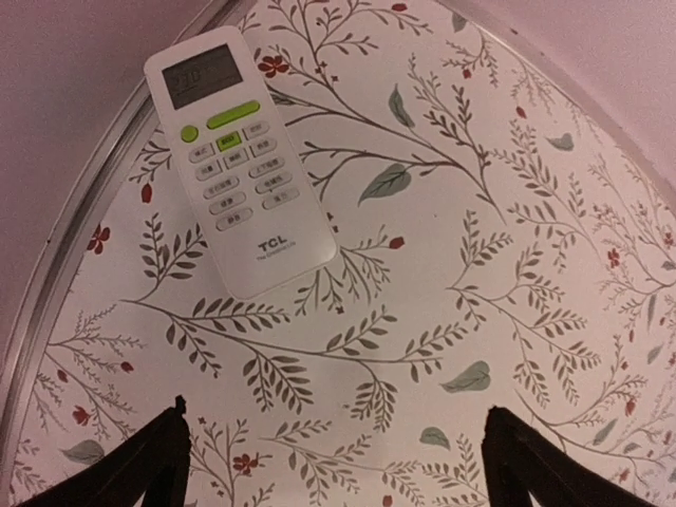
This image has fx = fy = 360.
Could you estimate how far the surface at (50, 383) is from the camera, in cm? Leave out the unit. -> 15.1
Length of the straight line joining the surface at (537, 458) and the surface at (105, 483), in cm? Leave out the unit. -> 9.3
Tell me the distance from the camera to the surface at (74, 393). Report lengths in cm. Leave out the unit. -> 15.3
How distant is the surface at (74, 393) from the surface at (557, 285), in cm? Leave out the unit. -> 29.4
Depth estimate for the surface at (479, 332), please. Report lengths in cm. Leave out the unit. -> 18.7
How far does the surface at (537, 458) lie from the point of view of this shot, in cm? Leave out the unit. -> 6.3
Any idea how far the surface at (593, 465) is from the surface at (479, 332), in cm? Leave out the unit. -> 17.3
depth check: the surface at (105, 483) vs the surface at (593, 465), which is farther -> surface at (593, 465)
